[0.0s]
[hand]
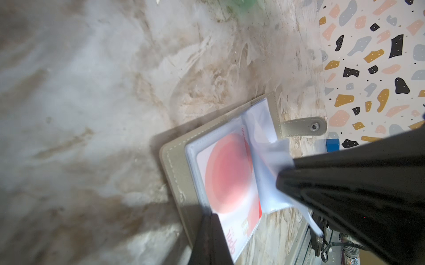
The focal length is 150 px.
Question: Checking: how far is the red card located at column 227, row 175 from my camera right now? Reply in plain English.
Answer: The camera is 10.9 cm from the red card located at column 227, row 175.

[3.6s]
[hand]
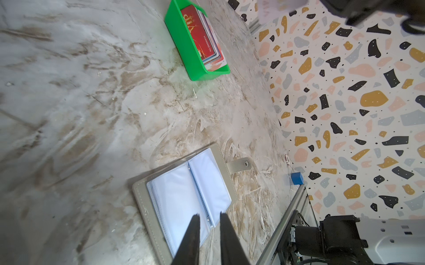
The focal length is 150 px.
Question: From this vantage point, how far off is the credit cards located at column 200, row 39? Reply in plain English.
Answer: 26.5 cm from the camera.

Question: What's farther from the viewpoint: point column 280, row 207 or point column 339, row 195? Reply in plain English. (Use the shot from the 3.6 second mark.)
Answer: That would be point column 339, row 195.

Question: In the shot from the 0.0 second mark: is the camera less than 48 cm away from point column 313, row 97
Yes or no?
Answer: yes

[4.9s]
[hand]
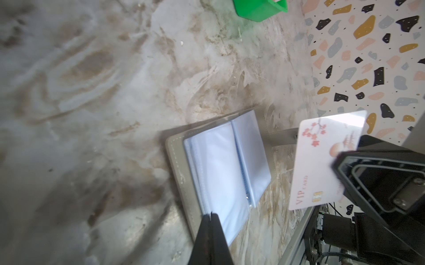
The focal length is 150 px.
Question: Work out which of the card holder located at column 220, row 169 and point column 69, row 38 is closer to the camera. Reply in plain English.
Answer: Point column 69, row 38 is nearer the lens.

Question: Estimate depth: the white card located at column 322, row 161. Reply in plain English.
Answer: Around 12.6 cm.

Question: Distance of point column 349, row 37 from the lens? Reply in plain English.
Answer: 52.3 cm from the camera.

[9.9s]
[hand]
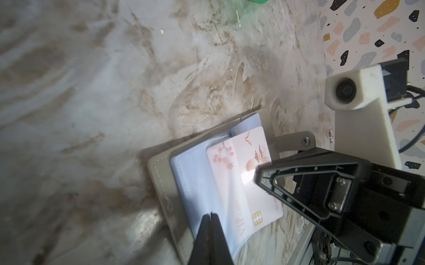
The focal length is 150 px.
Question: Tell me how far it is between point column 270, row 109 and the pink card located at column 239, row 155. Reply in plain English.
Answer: About 11.7 cm apart.

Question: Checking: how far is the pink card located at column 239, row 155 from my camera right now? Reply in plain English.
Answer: Roughly 12.7 cm.

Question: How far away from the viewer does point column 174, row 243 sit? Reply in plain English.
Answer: 10.2 cm or so.

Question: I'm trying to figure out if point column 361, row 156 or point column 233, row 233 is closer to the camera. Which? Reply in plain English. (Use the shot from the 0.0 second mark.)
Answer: Going with point column 361, row 156.

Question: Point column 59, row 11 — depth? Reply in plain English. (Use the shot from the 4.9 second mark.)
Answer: 7.6 cm, roughly.

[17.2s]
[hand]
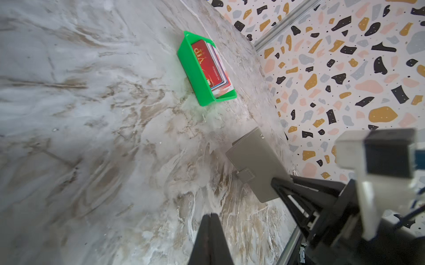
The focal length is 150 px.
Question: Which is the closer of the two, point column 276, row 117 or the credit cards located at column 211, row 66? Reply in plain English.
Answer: Closer: the credit cards located at column 211, row 66

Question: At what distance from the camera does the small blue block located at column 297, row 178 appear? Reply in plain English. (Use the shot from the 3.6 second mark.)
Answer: Roughly 54.5 cm from the viewpoint.

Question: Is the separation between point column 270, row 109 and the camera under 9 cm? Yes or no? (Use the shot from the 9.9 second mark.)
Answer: no

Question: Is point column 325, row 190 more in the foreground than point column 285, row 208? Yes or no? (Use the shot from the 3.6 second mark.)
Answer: no

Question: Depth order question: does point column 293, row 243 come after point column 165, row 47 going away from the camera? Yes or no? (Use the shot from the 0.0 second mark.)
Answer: yes

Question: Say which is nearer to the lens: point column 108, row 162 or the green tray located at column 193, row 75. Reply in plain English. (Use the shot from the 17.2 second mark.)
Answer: Pretty sure it's point column 108, row 162.

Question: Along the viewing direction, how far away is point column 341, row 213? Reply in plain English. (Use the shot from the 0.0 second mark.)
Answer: Its depth is about 8.3 cm.

